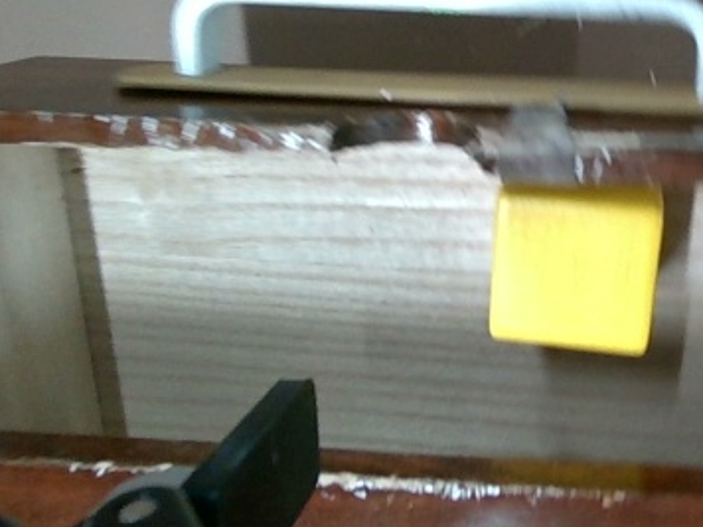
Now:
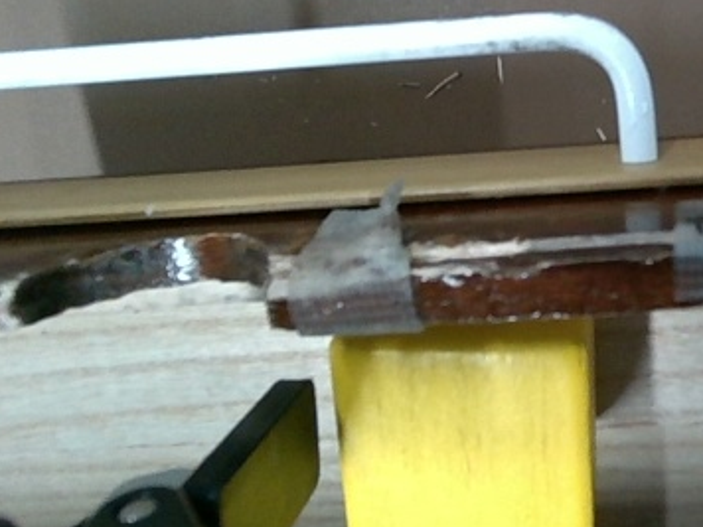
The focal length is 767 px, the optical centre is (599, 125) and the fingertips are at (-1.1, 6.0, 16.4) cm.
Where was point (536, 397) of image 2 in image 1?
[626, 239]
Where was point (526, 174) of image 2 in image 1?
[636, 100]
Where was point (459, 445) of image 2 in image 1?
[572, 266]
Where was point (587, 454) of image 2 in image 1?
[652, 282]
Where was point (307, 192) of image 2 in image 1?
[487, 94]
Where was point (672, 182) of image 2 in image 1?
out of view
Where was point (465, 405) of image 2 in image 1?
[580, 240]
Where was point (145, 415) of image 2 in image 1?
[323, 241]
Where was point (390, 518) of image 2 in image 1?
[519, 309]
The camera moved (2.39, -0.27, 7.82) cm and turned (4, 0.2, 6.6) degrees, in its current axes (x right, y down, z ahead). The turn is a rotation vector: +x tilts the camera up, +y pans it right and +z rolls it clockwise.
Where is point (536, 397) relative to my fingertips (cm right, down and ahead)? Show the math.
Same point in image 1: (626, 239)
Lens distortion: small
With the camera's turn undone = (626, 239) rotated by (-4, -0.2, -6.6) degrees = (640, 290)
Disparity in y = 290 - 397 = -107 px
Pixels from centre = 290 - 125 = 165 px
Depth = (focal length * move down - pixels from centre * move ahead) / disparity = (767 * (-0.27) - 165 * 7.82) / (-107) = (-207.09 - 1290.3) / (-107) = -1497.39 / (-107) = 14.0 cm
Right of the camera = (x - centre x) * depth / focal length = (536 - 599) * 14.0 / 767 = -1.1 cm
Down from the camera = (y - centre y) * depth / focal length = (397 - 125) * 14.0 / 767 = 5.0 cm
From the fingertips = (right, down, depth) - fingertips = (-1.1, 5.0, 14.0) - (-1.1, 6.0, 16.4) = (0.0, -1.0, -2.4) cm
Between the fingers? maybe
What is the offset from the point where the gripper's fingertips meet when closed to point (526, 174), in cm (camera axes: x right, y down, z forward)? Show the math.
Same point in image 1: (636, 100)
Lens distortion: small
With the camera's turn undone = (636, 100) rotated by (-4, -0.2, -6.6) degrees = (633, 150)
Disparity in x = 633 - 526 = 107 px
Pixels from centre = 633 - 599 = 34 px
Depth = (focal length * move right - pixels from centre * move ahead) / disparity = (767 * 2.39 - 34 * 7.82) / 107 = (1833.13 - 265.88) / 107 = 1567.25 / 107 = 14.6 cm
Right of the camera = (x - centre x) * depth / focal length = (526 - 599) * 14.6 / 767 = -1.4 cm
Down from the camera = (y - centre y) * depth / focal length = (174 - 125) * 14.6 / 767 = 0.9 cm
From the fingertips = (right, down, depth) - fingertips = (-1.4, 0.9, 14.6) - (-1.1, 6.0, 16.4) = (-0.3, -5.1, -1.8) cm
Between the fingers? no
